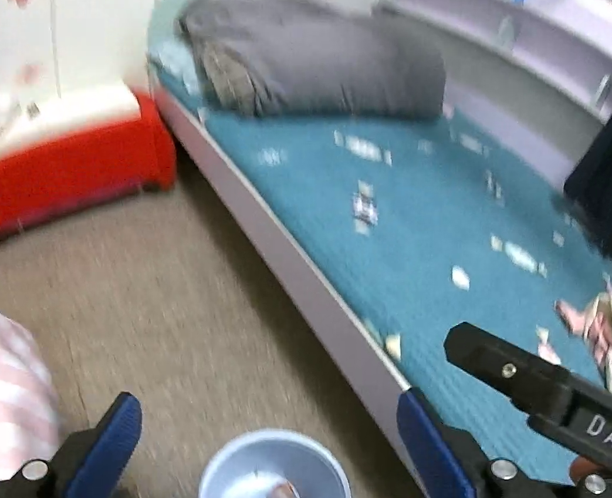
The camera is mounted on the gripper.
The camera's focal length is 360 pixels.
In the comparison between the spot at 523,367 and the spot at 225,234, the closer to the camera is the spot at 523,367.
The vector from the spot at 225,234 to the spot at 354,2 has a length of 1361 millimeters.
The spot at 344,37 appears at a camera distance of 994 millimeters.
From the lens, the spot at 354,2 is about 1521 millimeters away.
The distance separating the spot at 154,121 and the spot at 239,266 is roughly 590 millimeters.
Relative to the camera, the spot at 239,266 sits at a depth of 1152 millimeters.
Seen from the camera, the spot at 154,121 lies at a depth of 1117 millimeters.
